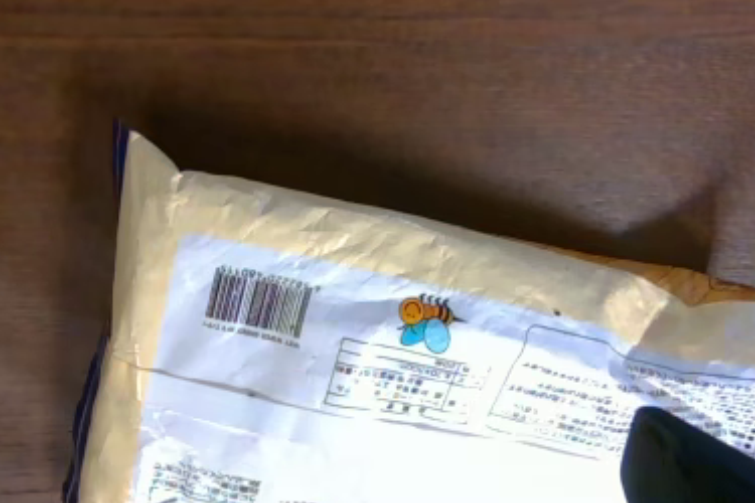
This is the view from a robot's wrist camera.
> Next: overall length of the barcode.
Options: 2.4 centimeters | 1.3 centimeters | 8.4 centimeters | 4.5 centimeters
2.4 centimeters
